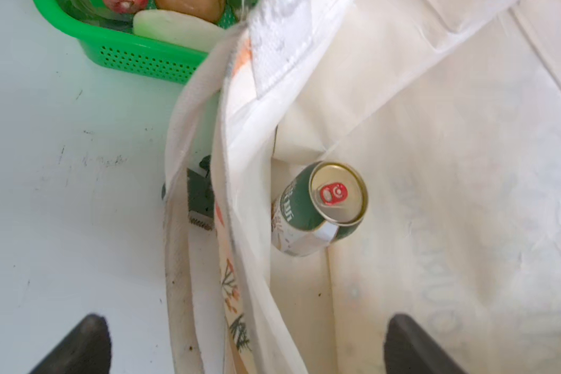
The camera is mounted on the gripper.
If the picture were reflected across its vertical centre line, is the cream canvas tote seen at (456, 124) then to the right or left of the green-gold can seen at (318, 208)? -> left
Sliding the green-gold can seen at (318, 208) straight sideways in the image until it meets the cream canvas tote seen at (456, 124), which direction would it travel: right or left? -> right
